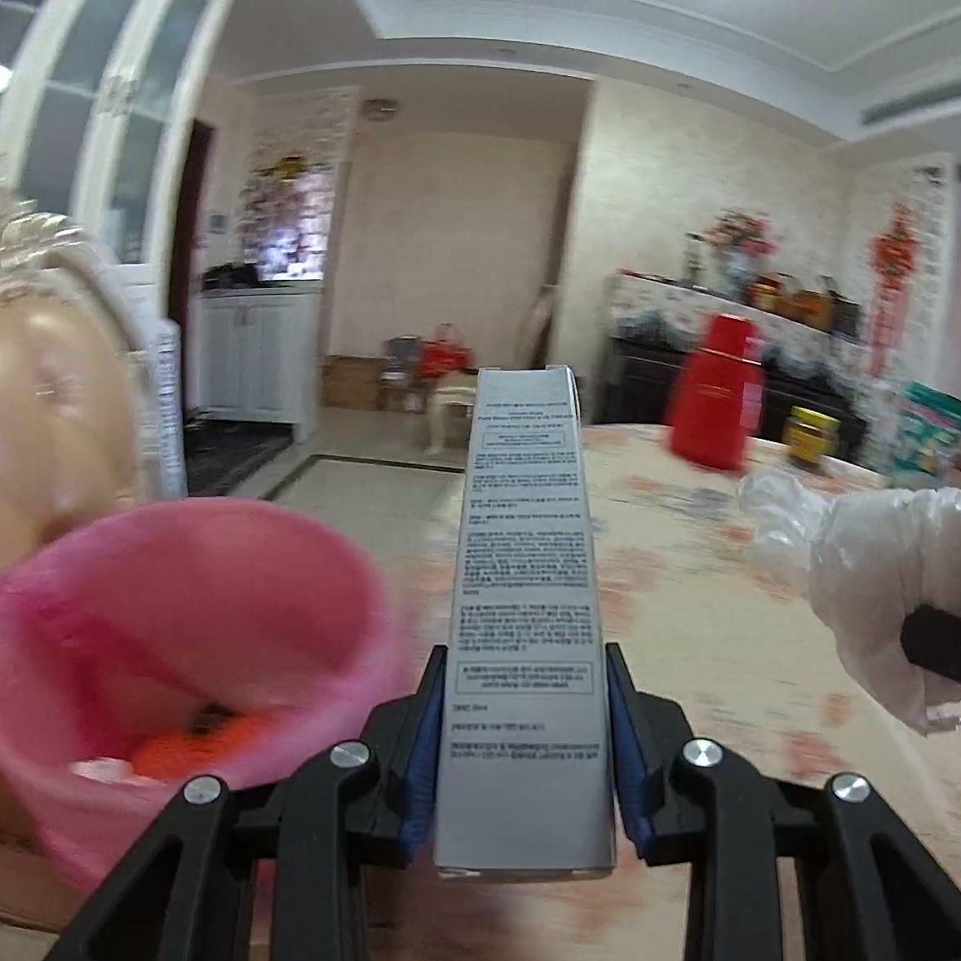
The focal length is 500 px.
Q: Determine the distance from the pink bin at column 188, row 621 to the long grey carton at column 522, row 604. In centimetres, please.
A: ~31.9 cm
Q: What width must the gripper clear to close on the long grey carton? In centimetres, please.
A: Probably around 3.4 cm.
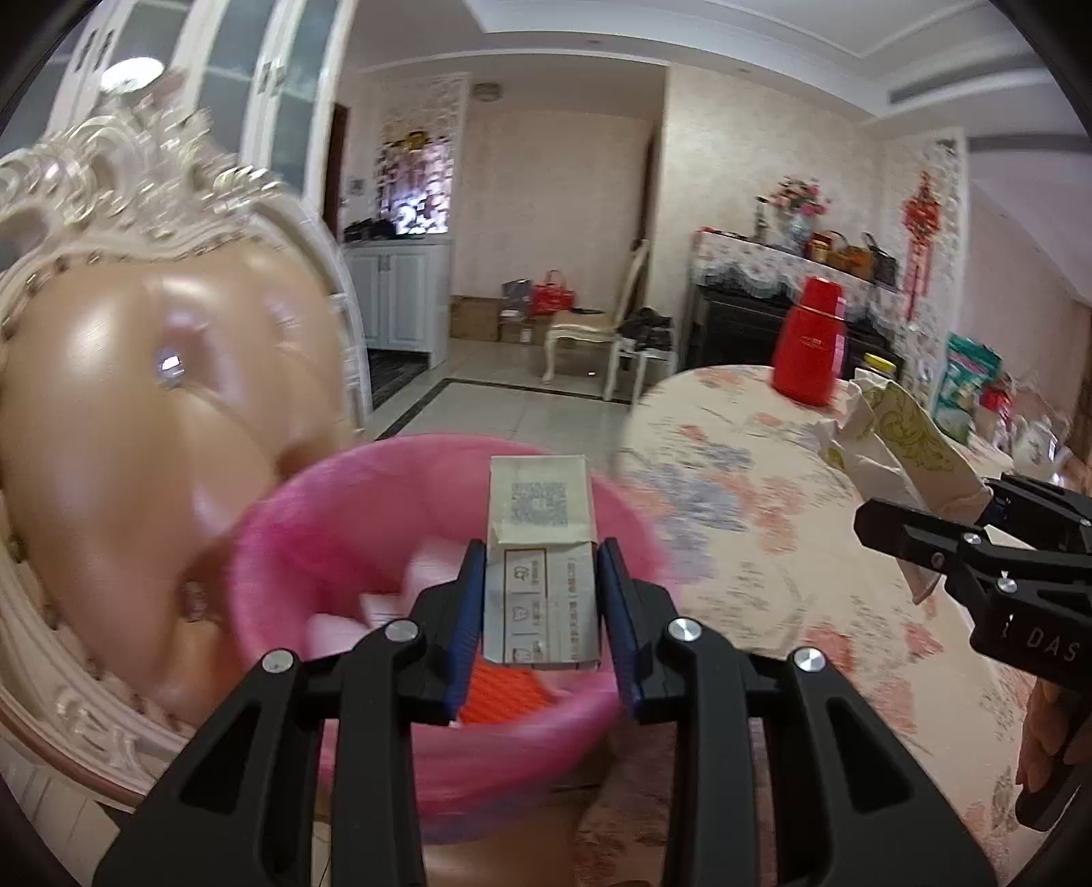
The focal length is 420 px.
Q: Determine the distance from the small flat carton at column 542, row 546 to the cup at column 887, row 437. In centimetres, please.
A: ~14.0 cm
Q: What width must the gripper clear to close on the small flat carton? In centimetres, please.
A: Probably around 2.9 cm.
